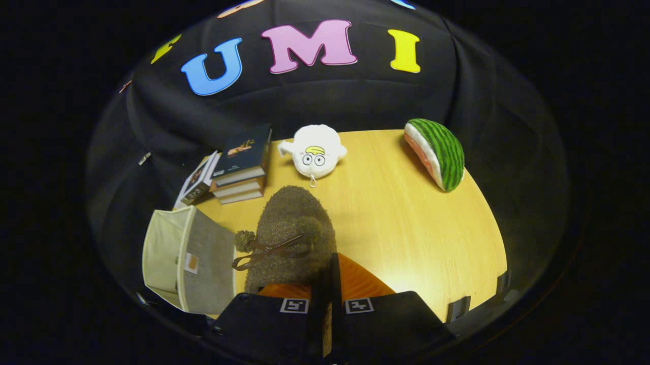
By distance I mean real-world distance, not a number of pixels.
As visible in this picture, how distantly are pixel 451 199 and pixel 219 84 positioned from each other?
0.99 meters

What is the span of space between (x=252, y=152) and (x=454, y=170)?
0.56 metres

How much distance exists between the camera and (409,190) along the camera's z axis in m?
0.41

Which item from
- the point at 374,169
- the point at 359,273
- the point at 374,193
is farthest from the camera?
the point at 374,169

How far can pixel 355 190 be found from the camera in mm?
436

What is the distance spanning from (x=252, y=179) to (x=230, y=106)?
492 mm

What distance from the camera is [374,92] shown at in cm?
59.2

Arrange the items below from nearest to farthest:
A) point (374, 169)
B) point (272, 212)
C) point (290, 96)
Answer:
point (272, 212) < point (374, 169) < point (290, 96)

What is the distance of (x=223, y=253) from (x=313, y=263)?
310 mm

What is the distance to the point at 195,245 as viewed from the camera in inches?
8.46

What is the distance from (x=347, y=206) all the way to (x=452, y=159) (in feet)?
1.02

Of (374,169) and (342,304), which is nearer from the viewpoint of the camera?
(342,304)

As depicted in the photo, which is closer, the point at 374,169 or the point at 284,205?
the point at 284,205

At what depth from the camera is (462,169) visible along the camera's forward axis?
33.4cm

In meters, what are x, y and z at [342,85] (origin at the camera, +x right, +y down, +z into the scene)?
(0.051, -0.493, 0.566)

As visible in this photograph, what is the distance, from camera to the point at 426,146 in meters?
0.38

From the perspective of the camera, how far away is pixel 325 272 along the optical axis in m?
0.11

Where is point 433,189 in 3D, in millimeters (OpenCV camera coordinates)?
(287, 1, 398)

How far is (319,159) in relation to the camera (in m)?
0.44

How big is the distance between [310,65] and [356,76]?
0.19 meters

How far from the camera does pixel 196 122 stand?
57.5 cm

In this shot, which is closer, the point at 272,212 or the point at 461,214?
the point at 272,212

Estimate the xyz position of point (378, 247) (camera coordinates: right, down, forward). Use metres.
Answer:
(0.103, 0.141, 0.320)
